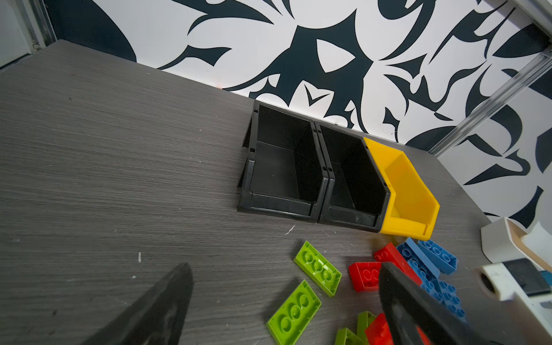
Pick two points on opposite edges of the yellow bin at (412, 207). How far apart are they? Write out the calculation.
Real span ~ 19.3 cm
Opposite edges: (398, 149), (413, 237)
Span in pixels = sqrt((413 - 398)**2 + (237 - 149)**2) = 89 px
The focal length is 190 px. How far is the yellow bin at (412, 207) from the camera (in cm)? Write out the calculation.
Distance = focal length * real span / span in pixels = 190 * 19.3 / 89 = 41.2 cm
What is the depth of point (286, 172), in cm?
37.7
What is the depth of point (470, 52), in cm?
54.2
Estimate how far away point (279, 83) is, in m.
0.534
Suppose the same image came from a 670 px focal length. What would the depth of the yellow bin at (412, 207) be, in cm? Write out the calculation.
Distance = focal length * real span / span in pixels = 670 * 19.3 / 89 = 145.3 cm
